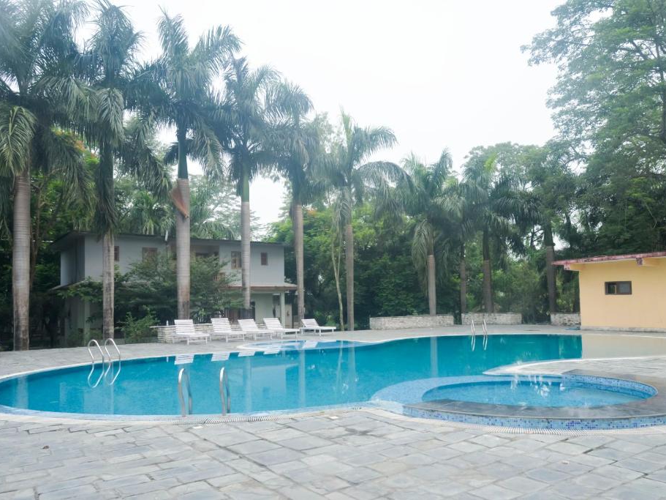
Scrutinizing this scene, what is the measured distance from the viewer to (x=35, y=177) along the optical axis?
23595mm

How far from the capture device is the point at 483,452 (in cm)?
510

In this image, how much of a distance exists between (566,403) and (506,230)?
18.8 m

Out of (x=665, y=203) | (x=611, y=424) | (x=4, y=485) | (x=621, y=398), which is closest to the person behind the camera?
(x=4, y=485)

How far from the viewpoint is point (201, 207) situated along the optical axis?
3422 centimetres

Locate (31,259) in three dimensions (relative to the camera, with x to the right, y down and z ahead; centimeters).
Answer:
(-1358, 43, 2447)

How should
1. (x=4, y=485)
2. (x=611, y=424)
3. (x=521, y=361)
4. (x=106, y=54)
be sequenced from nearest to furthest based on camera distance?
(x=4, y=485) → (x=611, y=424) → (x=521, y=361) → (x=106, y=54)

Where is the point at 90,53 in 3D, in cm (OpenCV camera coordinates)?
(-837, -677, 1871)

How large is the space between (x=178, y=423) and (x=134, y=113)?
17.2 m

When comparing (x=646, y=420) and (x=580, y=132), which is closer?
(x=646, y=420)

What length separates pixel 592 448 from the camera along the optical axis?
5.15m

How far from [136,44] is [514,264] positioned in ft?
92.2

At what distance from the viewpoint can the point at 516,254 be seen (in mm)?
28311

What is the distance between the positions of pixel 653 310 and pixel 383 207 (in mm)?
12014

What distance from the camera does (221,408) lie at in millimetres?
9073

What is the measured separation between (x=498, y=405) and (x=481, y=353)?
1001 cm

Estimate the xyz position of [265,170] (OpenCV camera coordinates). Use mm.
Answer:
(-3000, -3528, 23767)

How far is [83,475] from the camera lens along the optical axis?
4.70 metres

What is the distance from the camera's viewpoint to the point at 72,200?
18.9m

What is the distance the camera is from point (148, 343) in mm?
19684

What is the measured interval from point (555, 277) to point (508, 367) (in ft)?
57.7

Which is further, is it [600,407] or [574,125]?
[574,125]
